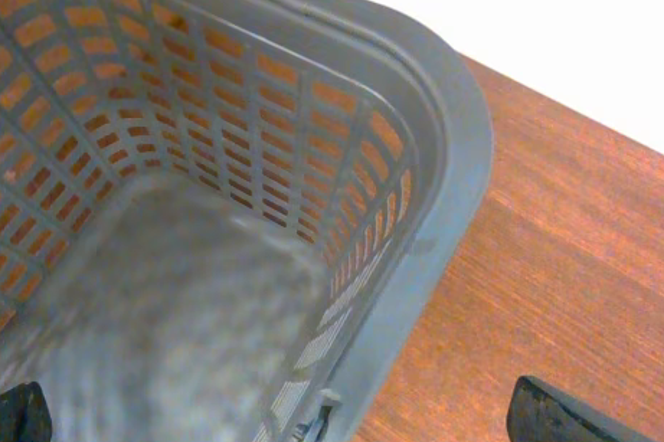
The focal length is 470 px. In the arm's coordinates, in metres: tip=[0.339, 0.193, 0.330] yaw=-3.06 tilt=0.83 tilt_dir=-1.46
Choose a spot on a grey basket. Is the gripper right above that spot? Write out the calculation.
Grey basket: pixel (23, 94)
Going straight down, the gripper lands at: (286, 412)
Offset right in the image ~ -0.194 m
Offset up in the image ~ 0.217 m
Image right, in the arm's axes = (cos(yaw), sin(yaw)) = (cos(-3.06), sin(-3.06)) = (-0.997, -0.082)
Image up, in the arm's axes = (-sin(yaw), cos(yaw)) = (0.082, -0.997)
Move = offset right * image right + offset up * image up = -0.194 * (-0.997, -0.082) + 0.217 * (0.082, -0.997) = (0.211, -0.200) m
New position = tip + move = (0.339, 0.193) + (0.211, -0.200) = (0.550, -0.007) m
Distance to move = sqrt(0.211**2 + (-0.200)**2) = 0.291 m
Lined up (within 0.02 m)? 0.291 >= 0.02, so no
